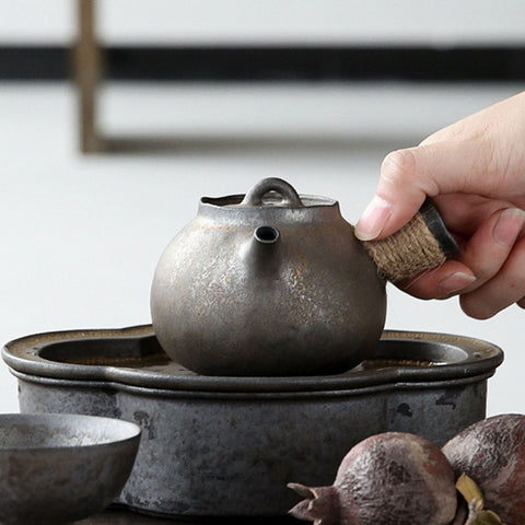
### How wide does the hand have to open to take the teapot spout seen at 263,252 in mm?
15

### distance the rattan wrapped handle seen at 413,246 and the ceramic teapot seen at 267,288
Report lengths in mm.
80

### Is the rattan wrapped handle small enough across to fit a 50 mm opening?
yep

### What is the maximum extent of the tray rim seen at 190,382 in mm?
196

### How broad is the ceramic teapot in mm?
93

